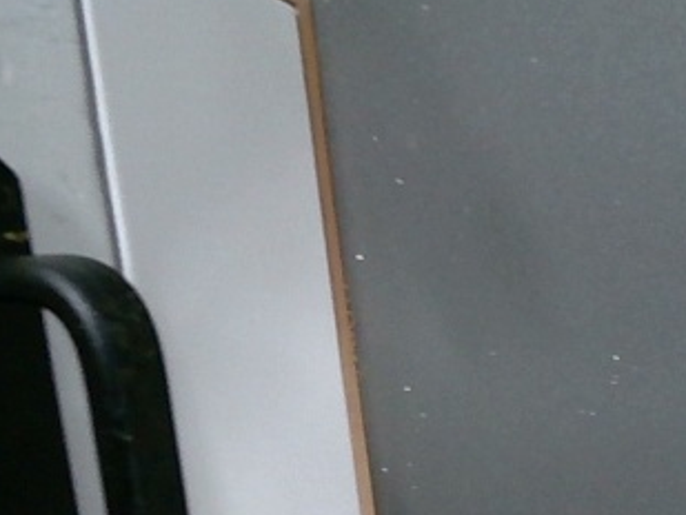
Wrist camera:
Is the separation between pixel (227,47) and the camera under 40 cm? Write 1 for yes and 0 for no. 1
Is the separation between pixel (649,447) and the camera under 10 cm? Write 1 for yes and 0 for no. 0
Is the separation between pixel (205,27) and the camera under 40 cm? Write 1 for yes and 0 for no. 1
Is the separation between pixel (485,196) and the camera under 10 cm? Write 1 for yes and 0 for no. 0
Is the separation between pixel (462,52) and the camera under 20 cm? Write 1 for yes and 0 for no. 0
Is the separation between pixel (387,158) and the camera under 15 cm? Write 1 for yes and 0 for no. 0
